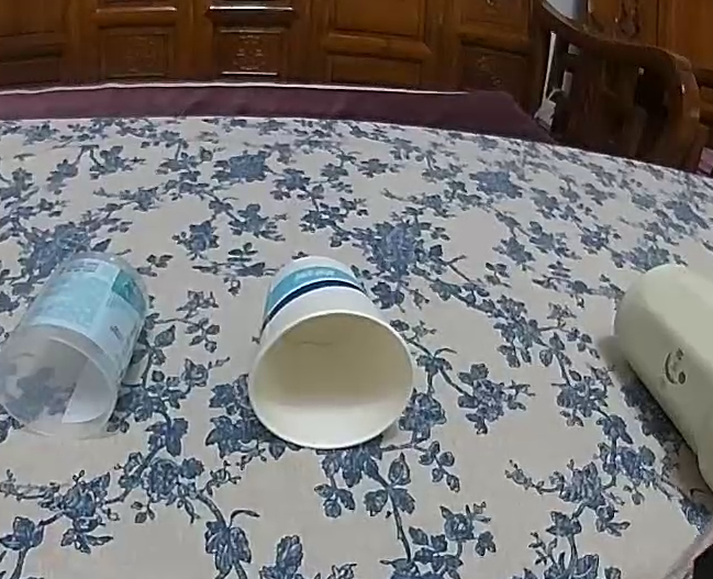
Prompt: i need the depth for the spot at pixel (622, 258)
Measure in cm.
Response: It's 53.6 centimetres away.

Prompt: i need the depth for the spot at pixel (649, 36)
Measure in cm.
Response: It's 138.9 centimetres away.

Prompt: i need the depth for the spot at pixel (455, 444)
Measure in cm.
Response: It's 31.7 centimetres away.

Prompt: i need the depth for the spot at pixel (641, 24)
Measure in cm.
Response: It's 137.6 centimetres away.

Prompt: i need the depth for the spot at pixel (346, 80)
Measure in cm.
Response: It's 132.2 centimetres away.

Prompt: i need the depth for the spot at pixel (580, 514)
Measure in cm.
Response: It's 28.9 centimetres away.

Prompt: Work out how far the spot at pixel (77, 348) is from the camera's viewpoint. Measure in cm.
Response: About 27.1 centimetres.

